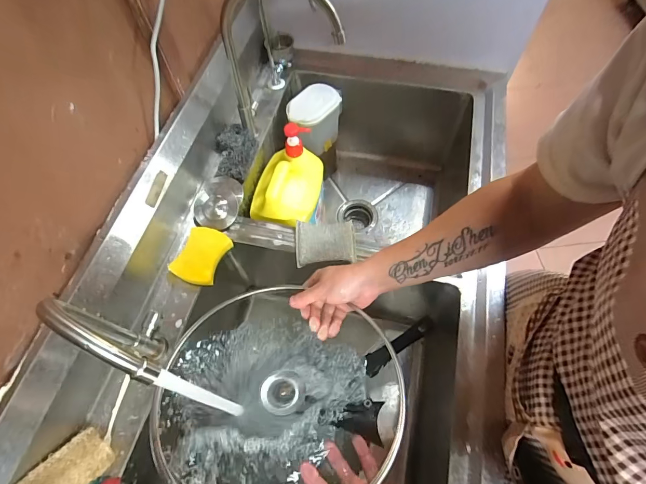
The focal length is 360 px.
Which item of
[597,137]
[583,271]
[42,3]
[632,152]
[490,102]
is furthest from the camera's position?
[490,102]

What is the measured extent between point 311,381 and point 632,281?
37.3cm

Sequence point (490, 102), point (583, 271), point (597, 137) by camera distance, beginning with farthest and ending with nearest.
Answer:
point (490, 102), point (583, 271), point (597, 137)

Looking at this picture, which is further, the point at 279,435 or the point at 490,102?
the point at 490,102

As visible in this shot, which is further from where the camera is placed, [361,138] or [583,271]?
[361,138]

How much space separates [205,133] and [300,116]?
0.736 feet

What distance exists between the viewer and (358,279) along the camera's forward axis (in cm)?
51.3

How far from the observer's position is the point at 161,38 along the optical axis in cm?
60.7

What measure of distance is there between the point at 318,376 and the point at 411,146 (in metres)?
0.889

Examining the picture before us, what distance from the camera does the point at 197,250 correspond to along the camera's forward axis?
65.0 centimetres

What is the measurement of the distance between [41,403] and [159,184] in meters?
0.350

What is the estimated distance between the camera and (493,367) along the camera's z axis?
0.564 metres

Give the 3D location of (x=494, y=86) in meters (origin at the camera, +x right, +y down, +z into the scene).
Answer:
(0.396, -0.358, 0.831)

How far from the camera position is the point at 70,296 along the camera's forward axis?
496 mm

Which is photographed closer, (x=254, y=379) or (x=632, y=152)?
(x=632, y=152)

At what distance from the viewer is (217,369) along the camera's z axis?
1.590ft

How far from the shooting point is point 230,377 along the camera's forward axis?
0.482 meters

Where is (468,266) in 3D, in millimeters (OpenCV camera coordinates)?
(189, 31, 466)

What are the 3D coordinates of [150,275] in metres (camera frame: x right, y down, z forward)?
(-0.311, 0.060, 0.649)

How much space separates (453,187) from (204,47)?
2.288ft

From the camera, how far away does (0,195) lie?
0.427 meters

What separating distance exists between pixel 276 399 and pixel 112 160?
45.3 centimetres

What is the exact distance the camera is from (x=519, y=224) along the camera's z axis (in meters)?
0.419
